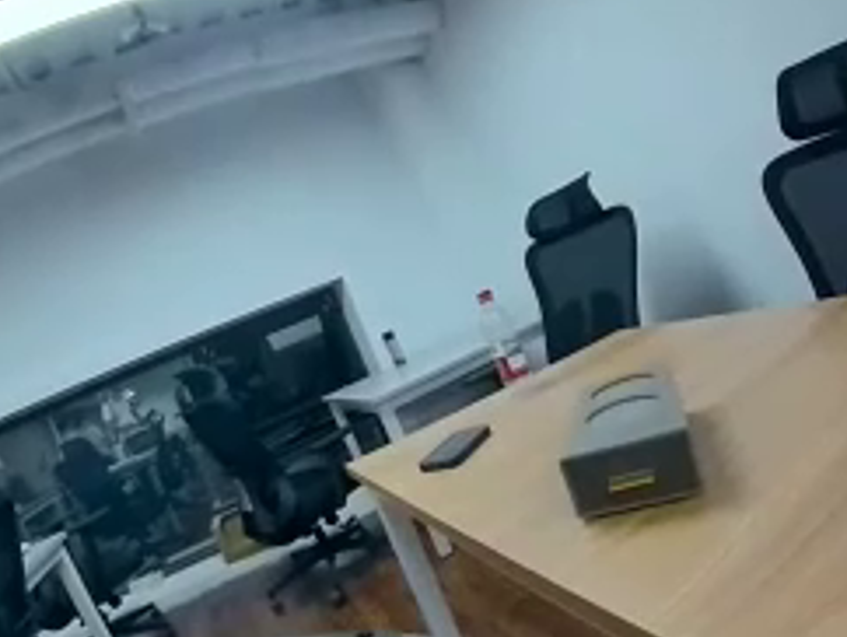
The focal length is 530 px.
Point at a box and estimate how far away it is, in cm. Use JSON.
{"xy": [635, 449], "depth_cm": 43.7}
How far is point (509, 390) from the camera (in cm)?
120.0
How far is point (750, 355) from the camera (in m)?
0.70
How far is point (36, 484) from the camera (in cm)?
271.4
